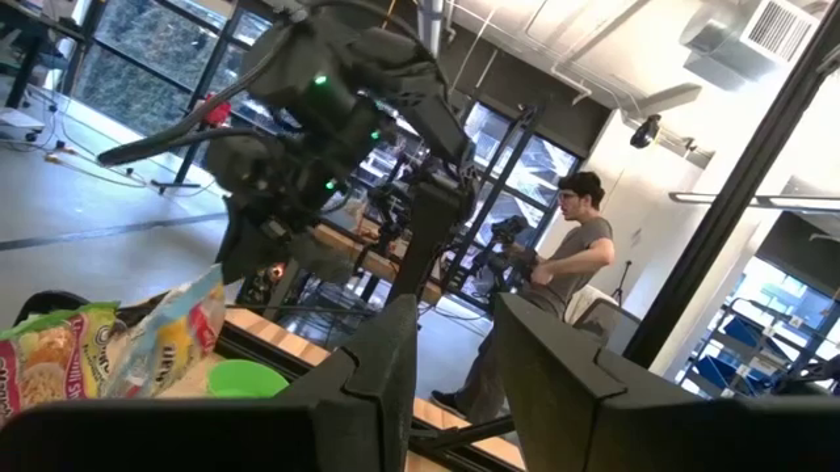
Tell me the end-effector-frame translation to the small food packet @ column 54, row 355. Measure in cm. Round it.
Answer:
34 centimetres left, then 17 centimetres down, then 22 centimetres forward
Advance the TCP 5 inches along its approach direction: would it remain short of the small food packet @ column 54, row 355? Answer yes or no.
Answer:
Yes
